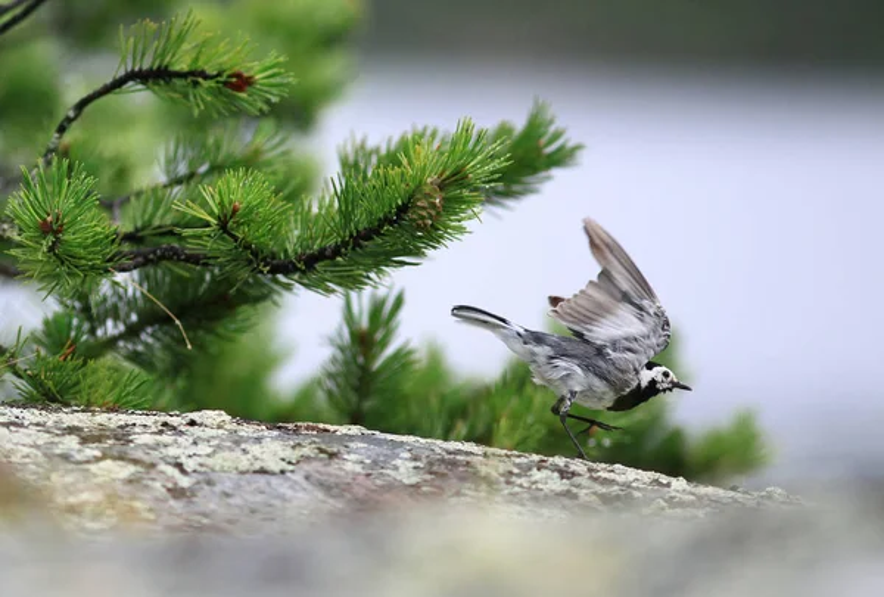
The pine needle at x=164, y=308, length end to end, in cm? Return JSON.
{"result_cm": 7.5}
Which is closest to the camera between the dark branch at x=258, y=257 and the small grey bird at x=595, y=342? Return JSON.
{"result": "dark branch"}
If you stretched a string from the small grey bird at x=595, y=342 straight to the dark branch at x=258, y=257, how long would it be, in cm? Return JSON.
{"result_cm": 29.0}
